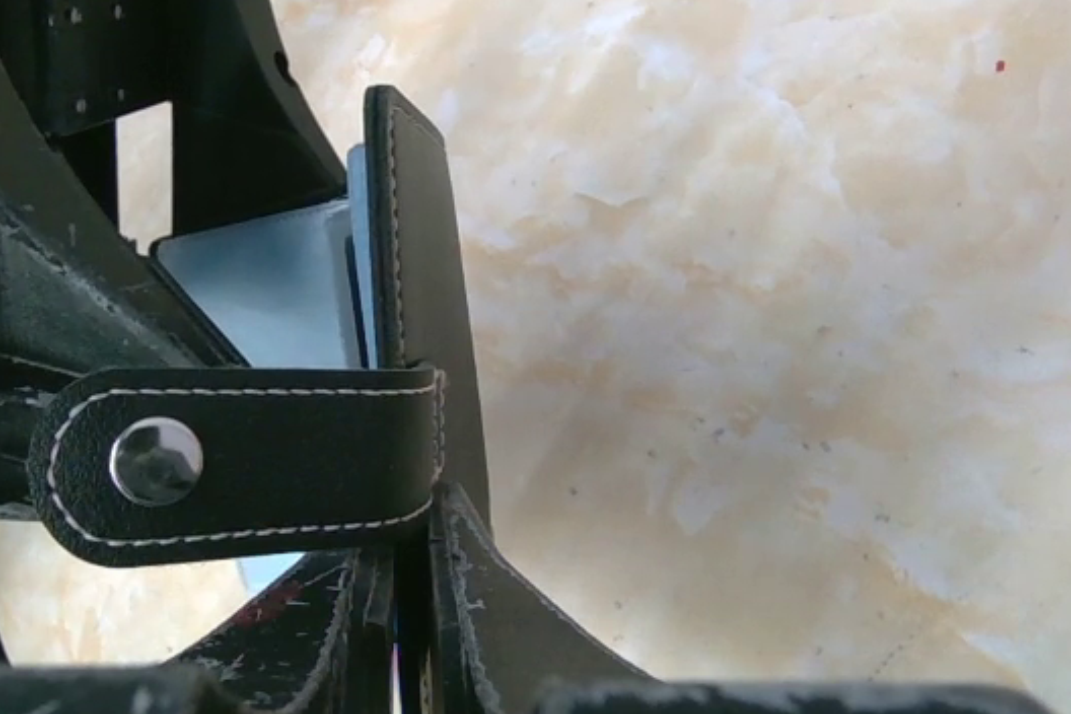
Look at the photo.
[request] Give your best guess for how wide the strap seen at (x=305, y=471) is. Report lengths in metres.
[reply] 0.021 metres
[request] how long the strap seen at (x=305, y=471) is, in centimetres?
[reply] 4.8 centimetres
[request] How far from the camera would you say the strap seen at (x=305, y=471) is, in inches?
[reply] 4.0 inches
